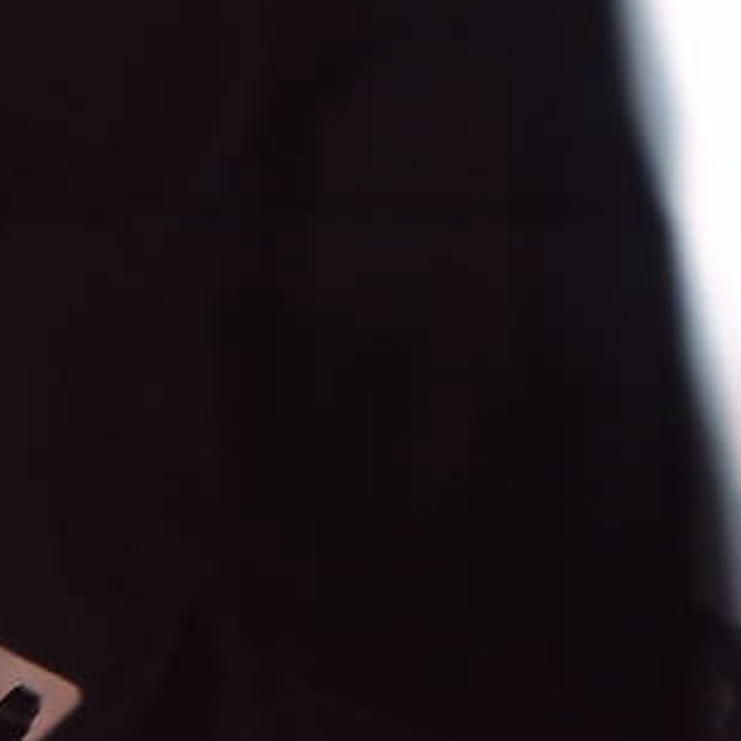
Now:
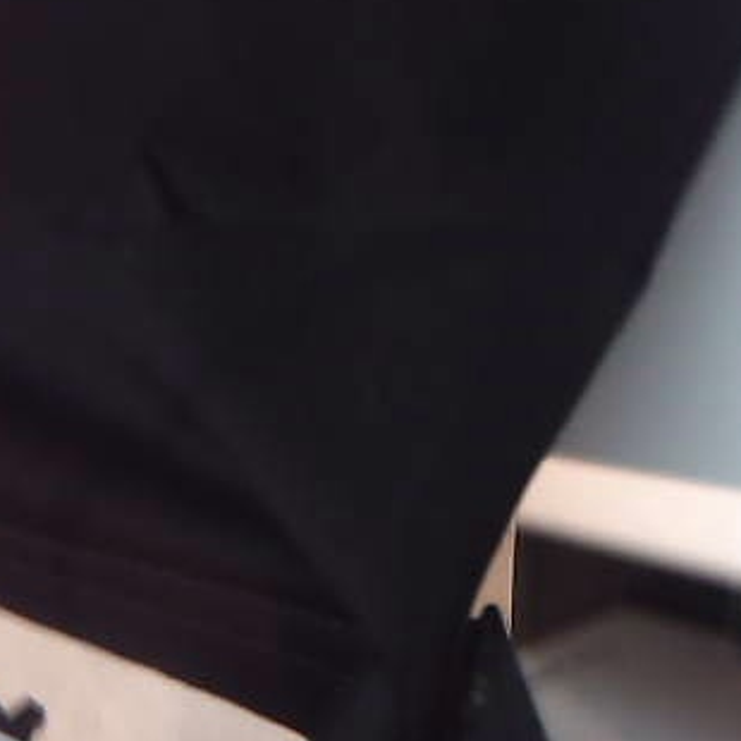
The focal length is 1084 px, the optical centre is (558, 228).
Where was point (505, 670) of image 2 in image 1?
on the gripper
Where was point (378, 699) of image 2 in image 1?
on the gripper
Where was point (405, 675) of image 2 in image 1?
on the gripper
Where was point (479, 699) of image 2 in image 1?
on the gripper
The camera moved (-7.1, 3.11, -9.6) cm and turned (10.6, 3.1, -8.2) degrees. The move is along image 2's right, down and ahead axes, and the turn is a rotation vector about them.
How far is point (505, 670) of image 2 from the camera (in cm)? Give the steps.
Same point in image 1: it moves with the camera, so can't triangulate
Depth ≈ 8.7 cm
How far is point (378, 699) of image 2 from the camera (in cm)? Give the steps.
Same point in image 1: it moves with the camera, so can't triangulate
Depth ≈ 8.3 cm
